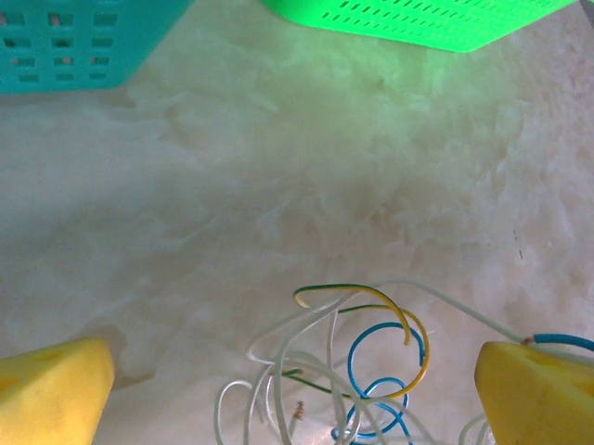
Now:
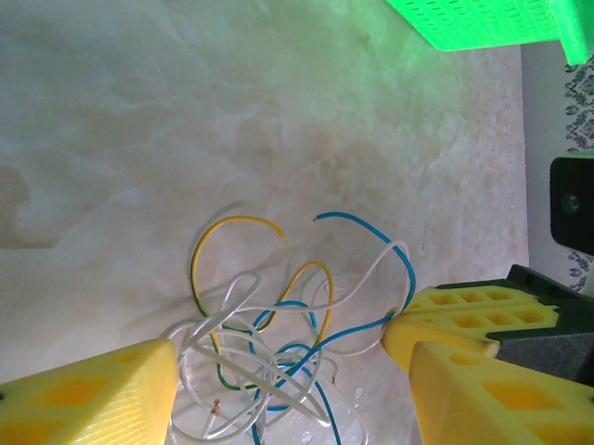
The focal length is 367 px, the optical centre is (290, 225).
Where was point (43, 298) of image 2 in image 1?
[155, 420]
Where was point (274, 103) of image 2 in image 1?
[305, 183]
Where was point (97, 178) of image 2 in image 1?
[173, 309]
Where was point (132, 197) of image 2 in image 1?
[203, 314]
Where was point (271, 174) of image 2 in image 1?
[322, 247]
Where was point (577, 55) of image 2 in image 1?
out of view
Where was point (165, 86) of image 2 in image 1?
[206, 212]
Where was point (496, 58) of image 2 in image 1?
[545, 21]
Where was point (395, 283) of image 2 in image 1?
[498, 305]
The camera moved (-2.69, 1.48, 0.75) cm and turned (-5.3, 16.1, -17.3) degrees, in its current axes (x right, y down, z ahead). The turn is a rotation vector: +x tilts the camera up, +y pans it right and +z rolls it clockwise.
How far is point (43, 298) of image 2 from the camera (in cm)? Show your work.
Same point in image 1: (155, 420)
Lens distortion: small
Corrected for the turn = (155, 420) rotated by (5.3, -16.1, 17.3) degrees = (-27, 338)
Shift in x = -27 - 43 = -70 px
Pixels from centre = -27 - 290 = -317 px
Depth = (focal length * move right - pixels from centre * move ahead) / shift = (367 * (-2.69) - (-317) * 0.75) / (-70) = (-987.23 - (-237.75)) / (-70) = -749.48 / (-70) = 10.7 cm
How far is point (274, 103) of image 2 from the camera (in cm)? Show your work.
Same point in image 1: (305, 183)
Lens distortion: small
Corrected for the turn = (305, 183) rotated by (5.3, -16.1, 17.3) degrees = (219, 138)
Shift in x = 219 - 274 = -55 px
Pixels from centre = 219 - 290 = -71 px
Depth = (focal length * move right - pixels from centre * move ahead) / shift = (367 * (-2.69) - (-71) * 0.75) / (-55) = (-987.23 - (-53.25)) / (-55) = -933.98 / (-55) = 17.0 cm
